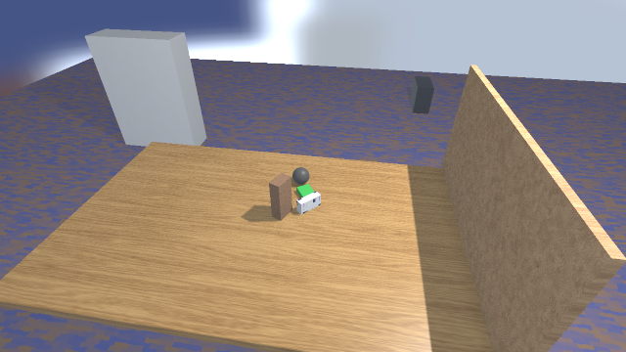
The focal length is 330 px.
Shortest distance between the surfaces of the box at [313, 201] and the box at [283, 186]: 16 mm
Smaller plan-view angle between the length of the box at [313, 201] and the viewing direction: 52°
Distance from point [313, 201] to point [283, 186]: 150 mm
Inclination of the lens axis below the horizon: 36°
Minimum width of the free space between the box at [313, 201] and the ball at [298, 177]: 92 mm
